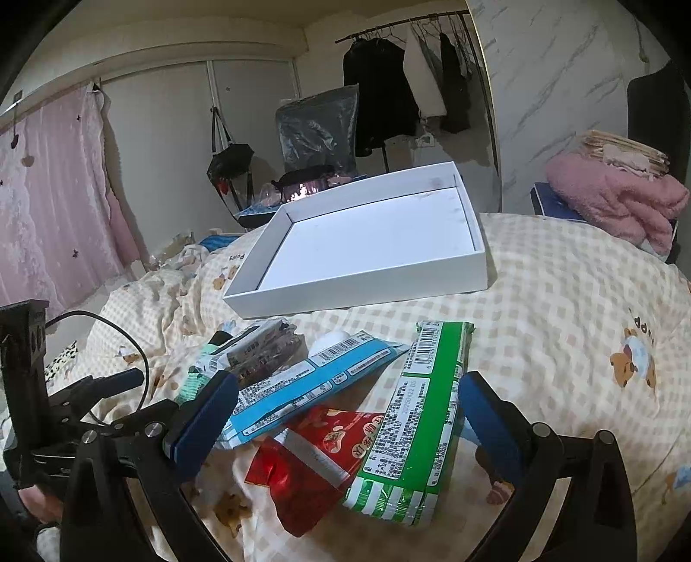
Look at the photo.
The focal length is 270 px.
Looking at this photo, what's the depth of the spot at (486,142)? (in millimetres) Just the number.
1250
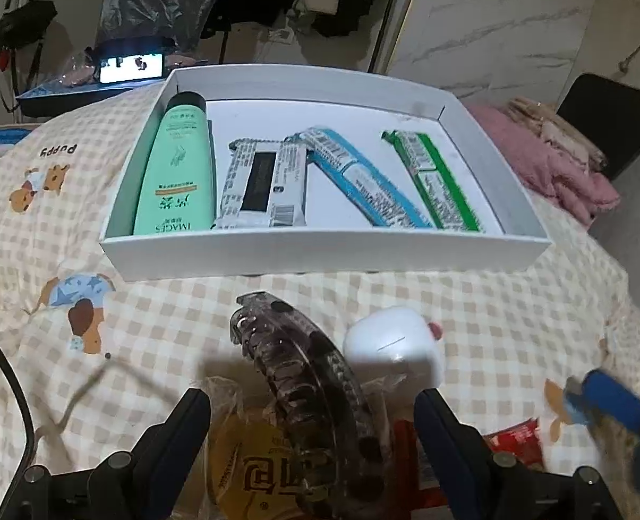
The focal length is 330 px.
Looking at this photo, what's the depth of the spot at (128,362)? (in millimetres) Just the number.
132
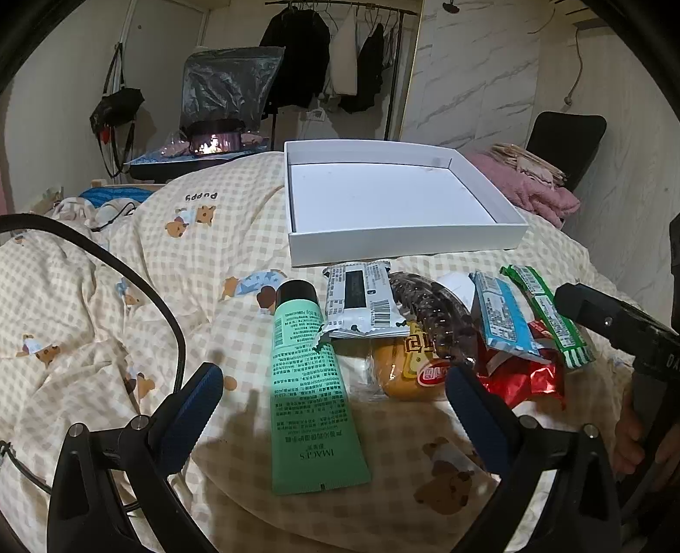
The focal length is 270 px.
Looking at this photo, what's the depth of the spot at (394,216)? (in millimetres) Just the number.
287
